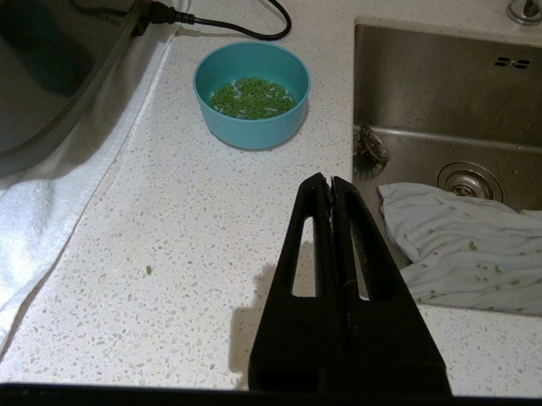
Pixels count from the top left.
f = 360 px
(1) So how far away from us is the point at (436, 293) in this picture?
Solution: Around 45.3 cm.
(2) Is the separation between the point at (205, 98) and the camera under 27 cm? True or false?
Solution: False.
(3) So how far away from us is the point at (119, 321) in this picture?
Solution: Around 26.9 cm.
(4) camera to the point at (140, 201) distance pls
Solution: Around 32.3 cm.
(5) Of the point at (168, 220) and the point at (99, 354), which one is farther from the camera?
Solution: The point at (168, 220).
